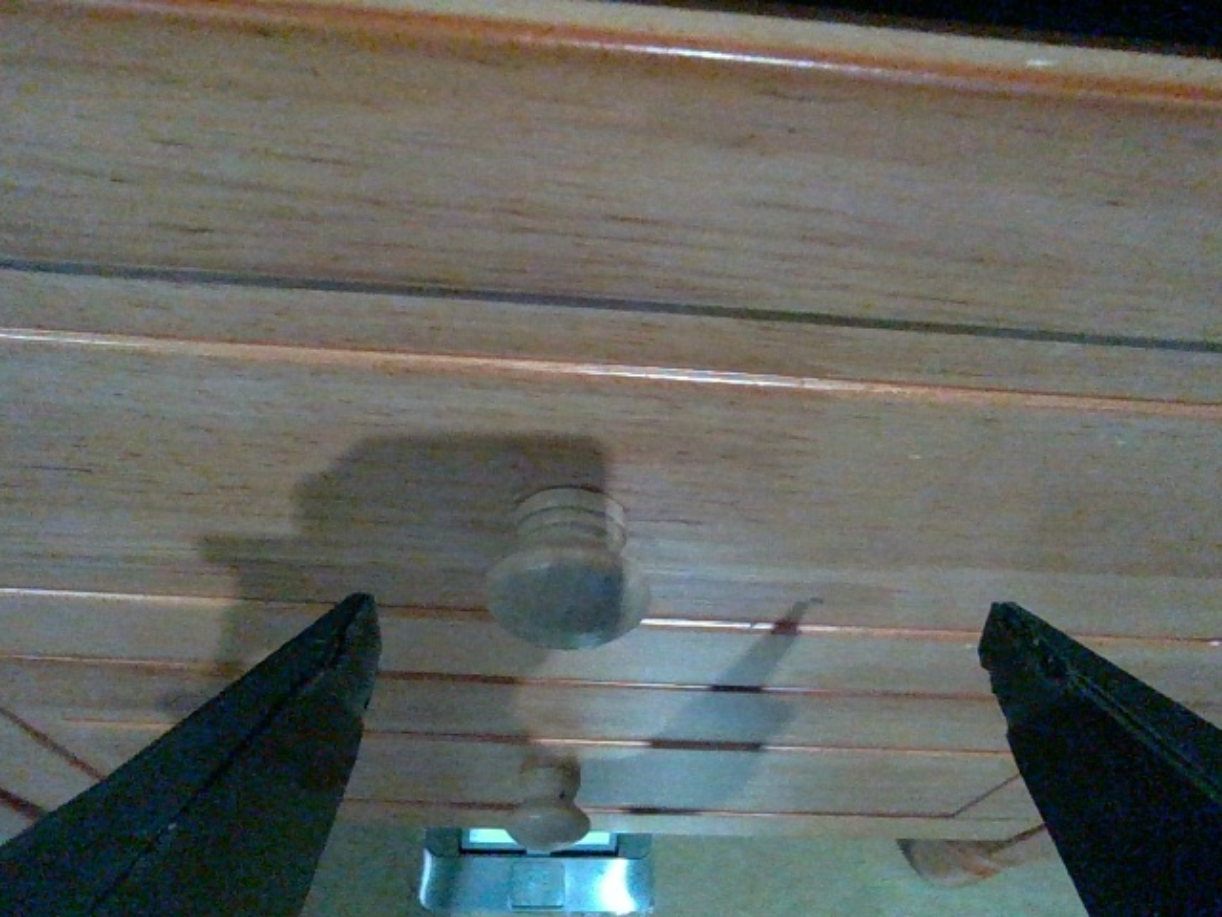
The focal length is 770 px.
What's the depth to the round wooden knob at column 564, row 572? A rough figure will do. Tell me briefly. The depth of the round wooden knob at column 564, row 572 is 10 cm.
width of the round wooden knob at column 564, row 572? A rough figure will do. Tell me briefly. The width across the round wooden knob at column 564, row 572 works out to 2 cm.
